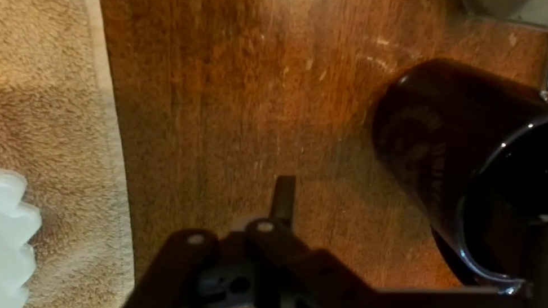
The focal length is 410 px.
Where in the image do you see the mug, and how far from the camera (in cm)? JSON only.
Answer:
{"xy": [423, 133], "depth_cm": 19.2}

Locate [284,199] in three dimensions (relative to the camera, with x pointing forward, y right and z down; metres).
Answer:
(0.140, 0.004, 0.015)

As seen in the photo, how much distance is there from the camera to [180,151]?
0.757ft

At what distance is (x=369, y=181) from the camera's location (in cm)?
25.9

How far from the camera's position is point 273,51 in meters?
0.217

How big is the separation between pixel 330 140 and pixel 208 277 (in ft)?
0.489

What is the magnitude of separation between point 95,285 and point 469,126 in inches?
8.72

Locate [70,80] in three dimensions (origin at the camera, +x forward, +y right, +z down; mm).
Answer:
(202, -95, -34)

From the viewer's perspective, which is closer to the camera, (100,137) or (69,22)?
(69,22)

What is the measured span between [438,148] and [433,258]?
147 mm

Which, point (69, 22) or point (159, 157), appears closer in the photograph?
point (69, 22)

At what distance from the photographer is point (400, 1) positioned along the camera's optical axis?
216mm

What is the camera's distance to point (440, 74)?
0.695 ft

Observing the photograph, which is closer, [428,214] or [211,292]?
[211,292]

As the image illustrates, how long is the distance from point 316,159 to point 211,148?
0.061 m

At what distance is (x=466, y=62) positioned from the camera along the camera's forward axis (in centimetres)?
23.6

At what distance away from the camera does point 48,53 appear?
0.640 feet

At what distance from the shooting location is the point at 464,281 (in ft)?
0.760
